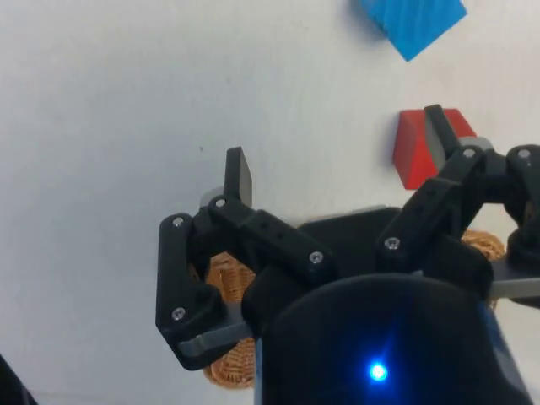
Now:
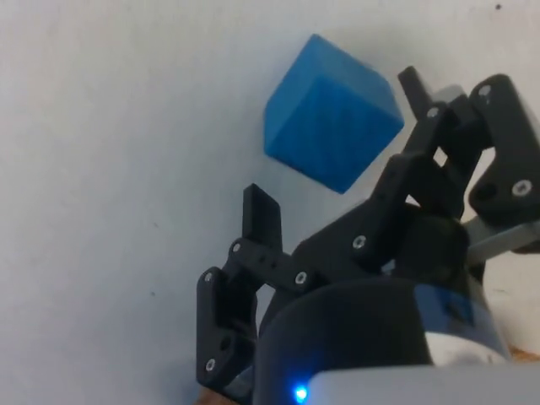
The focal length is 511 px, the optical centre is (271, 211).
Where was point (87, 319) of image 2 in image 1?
[132, 165]
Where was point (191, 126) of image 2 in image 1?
out of view
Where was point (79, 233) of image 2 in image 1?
[161, 75]
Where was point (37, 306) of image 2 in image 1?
[92, 143]
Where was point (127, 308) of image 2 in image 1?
[173, 160]
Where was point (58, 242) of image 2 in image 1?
[139, 81]
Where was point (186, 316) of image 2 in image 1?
[220, 178]
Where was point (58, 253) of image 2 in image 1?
[134, 92]
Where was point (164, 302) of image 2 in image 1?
[207, 160]
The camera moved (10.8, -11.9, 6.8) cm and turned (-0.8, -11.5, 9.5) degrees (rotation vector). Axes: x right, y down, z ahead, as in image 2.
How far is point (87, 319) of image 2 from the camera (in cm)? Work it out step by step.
Same point in image 1: (132, 165)
Lens distortion: small
Corrected for the turn = (132, 165) rotated by (0.8, 11.5, -9.5) degrees = (231, 174)
Parallax in y = 174 − 319 = -145 px
Pixels from centre = 174 − 211 = -37 px
Depth = (focal length × move down − pixels from centre × move ahead) ÷ parallax = (511 × (-11.9) − (-37) × 6.8) ÷ (-145) = (-6080.9 − (-251.6)) ÷ (-145) = -5829.3 ÷ (-145) = 40.2 cm
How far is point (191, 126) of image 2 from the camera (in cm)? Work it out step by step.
Same point in image 1: out of view, so can't triangulate
Depth by eye ≈ 29.8 cm
